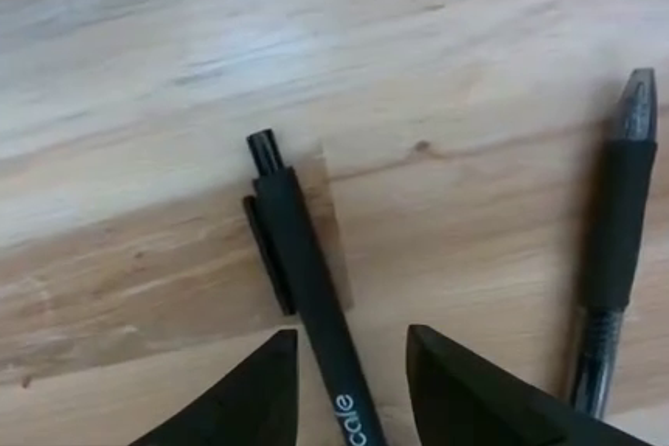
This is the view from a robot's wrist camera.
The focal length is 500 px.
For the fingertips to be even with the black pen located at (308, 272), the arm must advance 0.5 inches.
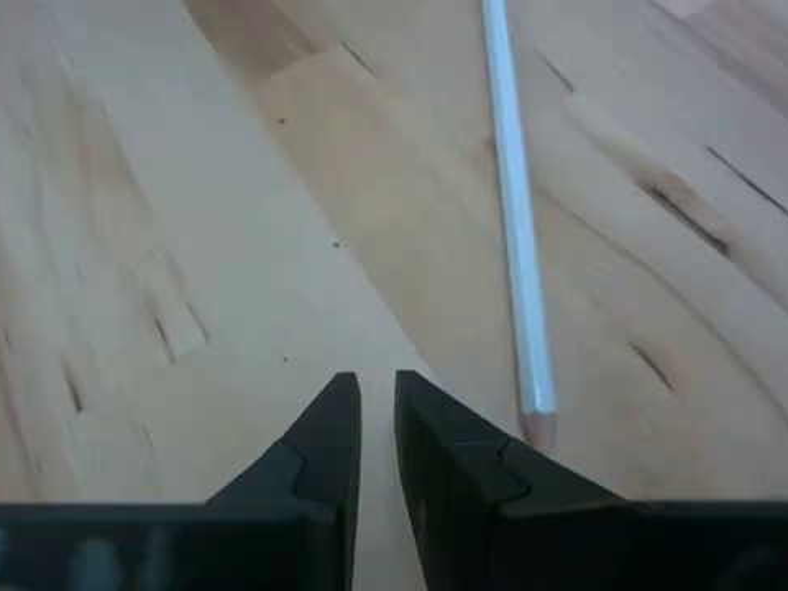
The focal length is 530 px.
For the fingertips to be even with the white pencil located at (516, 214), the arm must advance 1.8 inches.
